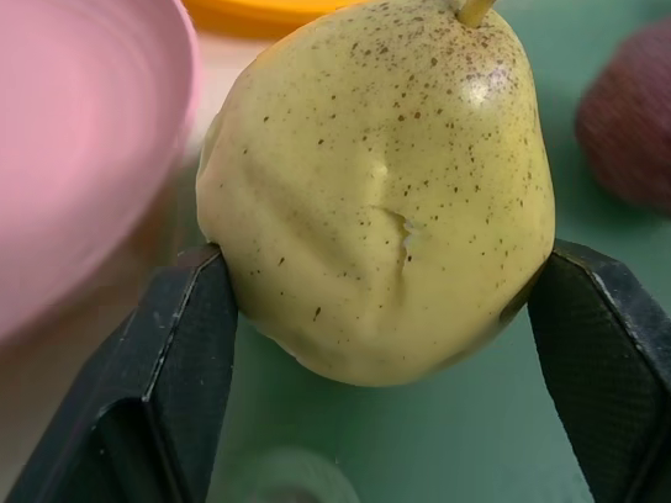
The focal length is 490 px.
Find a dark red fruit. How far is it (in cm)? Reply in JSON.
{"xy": [654, 114], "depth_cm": 12.9}
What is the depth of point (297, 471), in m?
0.110
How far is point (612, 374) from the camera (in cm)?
6.9
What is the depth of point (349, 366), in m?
0.086
